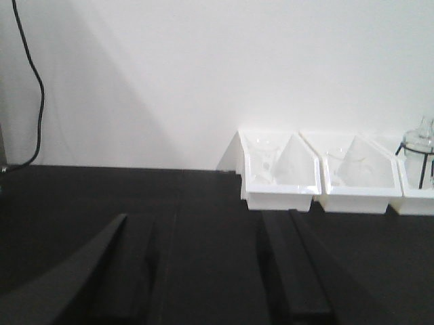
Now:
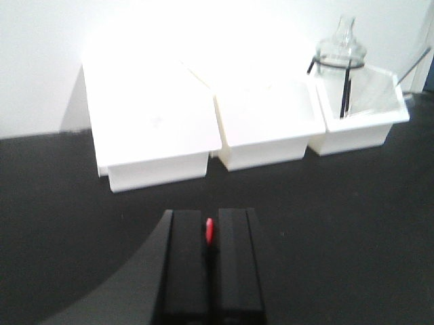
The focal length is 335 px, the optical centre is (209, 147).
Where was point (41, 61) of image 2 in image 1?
[214, 127]
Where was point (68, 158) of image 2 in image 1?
[221, 186]
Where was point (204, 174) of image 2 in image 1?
[307, 210]
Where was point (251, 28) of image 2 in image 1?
[356, 116]
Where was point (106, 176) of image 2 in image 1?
[245, 200]
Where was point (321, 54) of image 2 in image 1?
[406, 141]
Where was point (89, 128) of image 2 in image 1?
[234, 170]
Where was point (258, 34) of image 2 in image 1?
[361, 120]
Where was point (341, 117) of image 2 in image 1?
[419, 188]
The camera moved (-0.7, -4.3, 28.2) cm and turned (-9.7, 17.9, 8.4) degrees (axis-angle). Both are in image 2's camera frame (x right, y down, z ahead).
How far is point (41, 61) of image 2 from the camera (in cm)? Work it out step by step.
Same point in image 1: (214, 127)
Lens distortion: small
Without the rotation = (214, 127) rotated by (9.7, -17.9, -8.4) degrees = (97, 74)
Shift in x = 97 - 41 = 56 px
Pixels from centre = 97 - 209 = -112 px
Depth = (focal length * move right - pixels from centre * move ahead) / shift = (335 * (-0.7) - (-112) * 28.2) / 56 = (-234.5 - (-3158.4)) / 56 = 2923.9 / 56 = 52.2 cm
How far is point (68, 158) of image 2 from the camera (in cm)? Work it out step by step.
Same point in image 1: (221, 186)
Lens distortion: small
Without the rotation = (221, 186) rotated by (9.7, -17.9, -8.4) degrees = (116, 135)
Shift in x = 116 - 68 = 48 px
Pixels from centre = 116 - 209 = -93 px
Depth = (focal length * move right - pixels from centre * move ahead) / shift = (335 * (-0.7) - (-93) * 28.2) / 48 = (-234.5 - (-2622.6)) / 48 = 2388.1 / 48 = 49.8 cm
